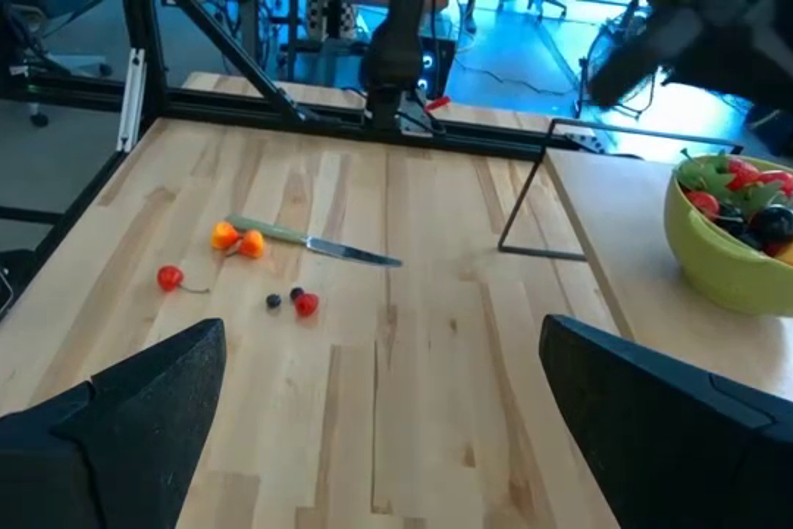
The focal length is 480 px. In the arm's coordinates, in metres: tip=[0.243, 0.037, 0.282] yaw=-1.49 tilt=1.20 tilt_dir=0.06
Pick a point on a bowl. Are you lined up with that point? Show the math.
Bowl: at (742, 250)
Spot straight below the gripper: below the image
Error right in the image ≈ 0.231 m
Error up in the image ≈ 0.151 m
Image right, in the arm's axes = (cos(yaw), sin(yaw)) = (cos(-1.49), sin(-1.49)) = (0.081, -0.997)
Image up, in the arm's axes = (-sin(yaw), cos(yaw)) = (0.997, 0.081)
Move = error right × image right + error up × image up = 0.231 × (0.081, -0.997) + 0.151 × (0.997, 0.081) = (0.169, -0.218) m
New position = tip + move = (0.243, 0.037) + (0.169, -0.218) = (0.412, -0.181) m
Distance to move = √(0.169² + (-0.218)²) = 0.276 m
Lined up (within 0.02 m)? 0.276 ≥ 0.02, so no
